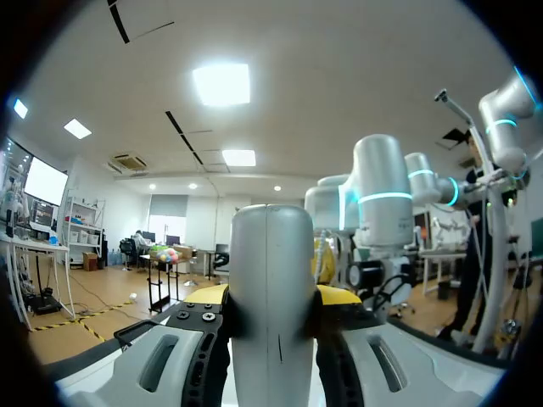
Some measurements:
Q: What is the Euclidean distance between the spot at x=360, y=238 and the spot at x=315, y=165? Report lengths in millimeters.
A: 3584mm.
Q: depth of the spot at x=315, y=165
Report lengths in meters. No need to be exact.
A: 3.65m.
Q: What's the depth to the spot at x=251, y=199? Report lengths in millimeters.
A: 5052mm.
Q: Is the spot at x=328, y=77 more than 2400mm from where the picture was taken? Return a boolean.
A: False
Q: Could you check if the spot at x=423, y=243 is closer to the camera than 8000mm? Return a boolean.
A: True
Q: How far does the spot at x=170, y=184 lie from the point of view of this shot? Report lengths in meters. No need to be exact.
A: 4.25m.
